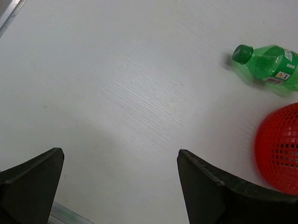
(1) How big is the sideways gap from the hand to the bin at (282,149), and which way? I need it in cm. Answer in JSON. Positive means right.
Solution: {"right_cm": 25.6}
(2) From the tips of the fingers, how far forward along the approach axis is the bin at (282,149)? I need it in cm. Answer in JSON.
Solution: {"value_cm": 10.7}
